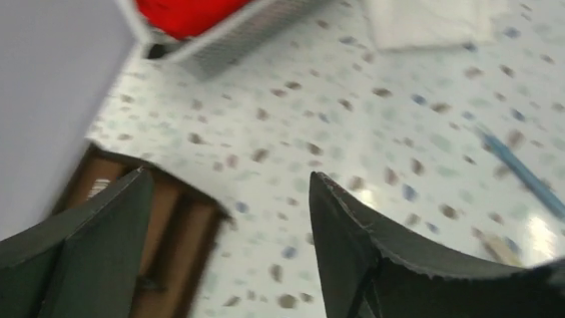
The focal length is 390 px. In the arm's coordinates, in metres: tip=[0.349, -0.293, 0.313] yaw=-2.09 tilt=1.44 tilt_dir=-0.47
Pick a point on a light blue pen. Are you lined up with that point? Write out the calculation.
Light blue pen: pixel (537, 187)
Spot straight below the gripper: (344, 300)
Gap right in the picture: about 0.201 m
Gap up in the picture: about 0.091 m
Picture right, in the arm's axes = (cos(yaw), sin(yaw)) = (cos(-2.09), sin(-2.09)) = (-0.496, -0.868)
Picture up, in the arm's axes = (-sin(yaw), cos(yaw)) = (0.868, -0.496)
Move = gap right * picture right + gap up * picture up = 0.201 * (-0.496, -0.868) + 0.091 * (0.868, -0.496) = (-0.021, -0.220) m
Target = tip + move = (0.349, -0.293) + (-0.021, -0.220) = (0.328, -0.513) m
Distance to move = sqrt((-0.021)^2 + (-0.220)^2) = 0.221 m
Lined up (within 0.02 m)? 0.221 >= 0.02, so no
